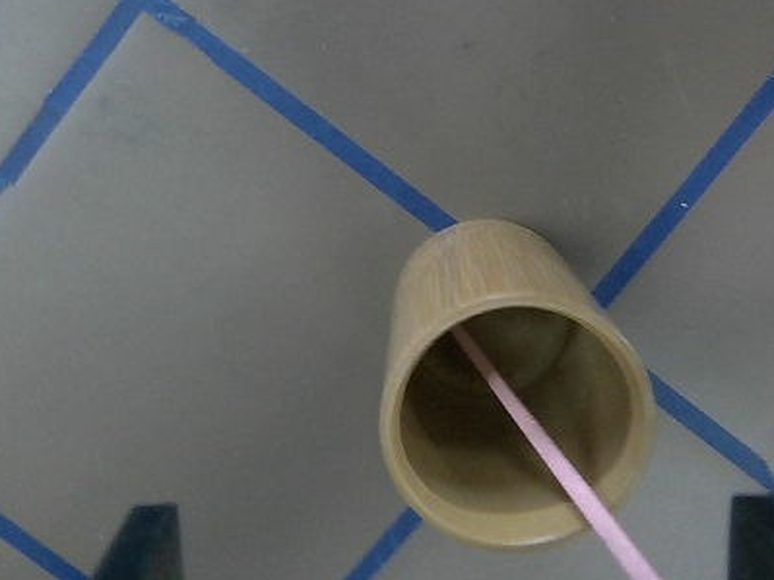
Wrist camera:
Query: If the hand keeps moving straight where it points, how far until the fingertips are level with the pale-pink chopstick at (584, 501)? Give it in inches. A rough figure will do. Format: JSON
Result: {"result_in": 4}
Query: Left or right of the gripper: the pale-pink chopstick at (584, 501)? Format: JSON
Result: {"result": "right"}
